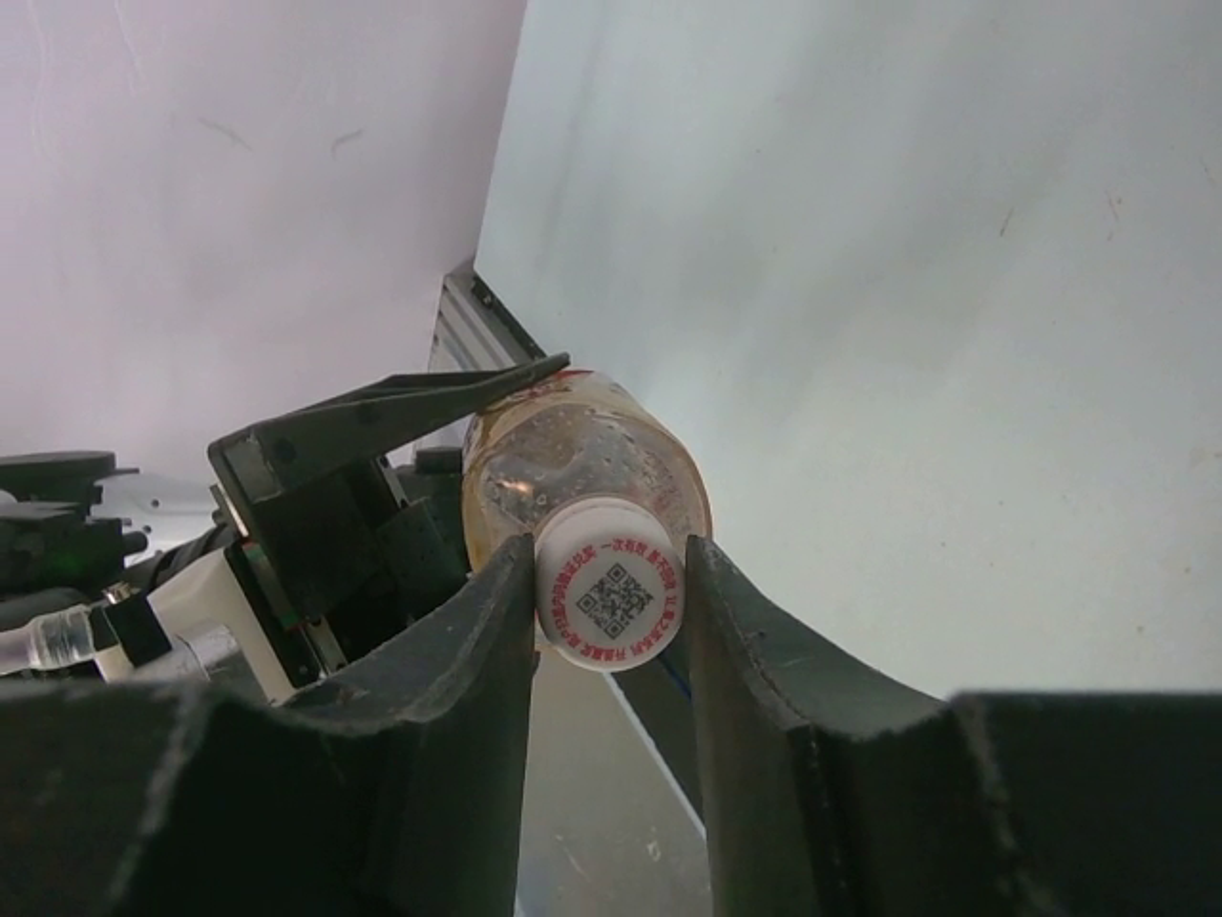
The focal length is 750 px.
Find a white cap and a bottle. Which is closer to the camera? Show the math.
White cap: at (608, 568), depth ~ 13.8 cm
Bottle: at (569, 463), depth ~ 18.1 cm
Depths: 13.8 < 18.1
Answer: white cap
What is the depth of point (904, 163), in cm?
33.3
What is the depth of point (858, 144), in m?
0.352
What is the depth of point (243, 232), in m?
0.654
